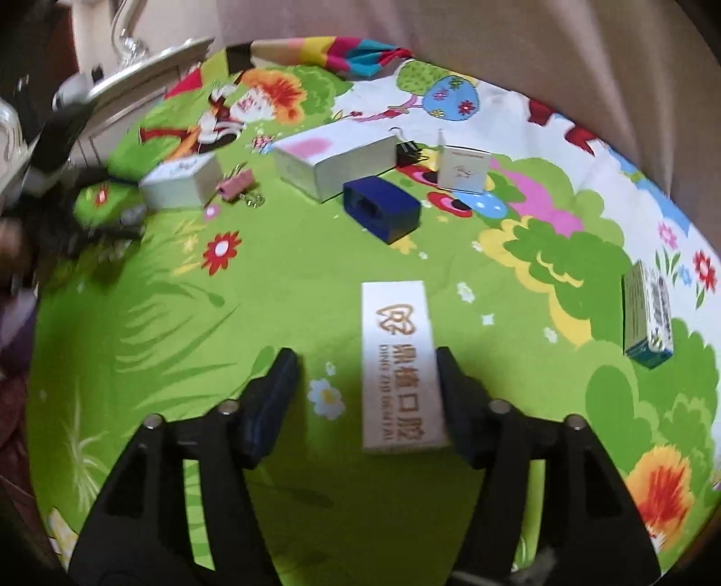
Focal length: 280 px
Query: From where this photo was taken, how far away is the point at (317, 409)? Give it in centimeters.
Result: 11.1 centimetres.
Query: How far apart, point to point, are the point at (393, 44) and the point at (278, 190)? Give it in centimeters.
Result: 40.2 centimetres.
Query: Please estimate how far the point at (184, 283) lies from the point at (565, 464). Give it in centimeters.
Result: 21.4 centimetres.
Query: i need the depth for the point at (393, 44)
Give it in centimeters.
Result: 36.4 centimetres.
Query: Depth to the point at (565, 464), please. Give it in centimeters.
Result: 4.8 centimetres.
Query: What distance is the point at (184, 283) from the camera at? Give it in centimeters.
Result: 15.9 centimetres.
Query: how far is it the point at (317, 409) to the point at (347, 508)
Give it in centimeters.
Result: 4.6 centimetres.
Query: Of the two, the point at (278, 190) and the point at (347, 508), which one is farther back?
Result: The point at (278, 190).
